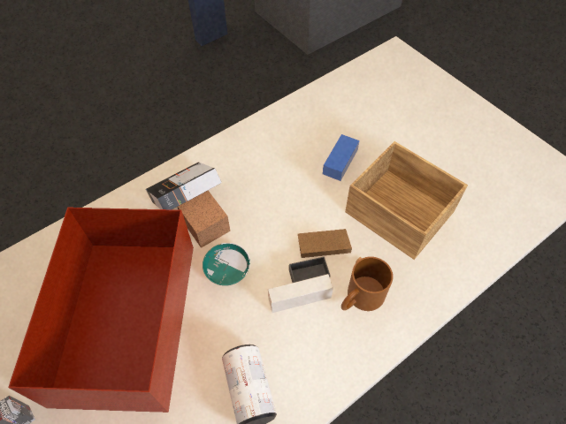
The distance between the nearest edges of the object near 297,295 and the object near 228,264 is 61 mm.
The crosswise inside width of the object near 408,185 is 145 mm.
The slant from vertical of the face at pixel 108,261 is 90°.
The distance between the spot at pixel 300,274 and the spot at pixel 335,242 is 99 mm.
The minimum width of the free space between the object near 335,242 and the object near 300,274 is 17 mm.
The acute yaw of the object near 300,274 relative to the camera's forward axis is 77°.
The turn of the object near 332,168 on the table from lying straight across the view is 63°.
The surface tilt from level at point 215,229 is 89°.
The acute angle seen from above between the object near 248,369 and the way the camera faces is 16°.
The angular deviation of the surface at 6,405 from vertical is 89°.
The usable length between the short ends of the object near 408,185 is 165 mm.
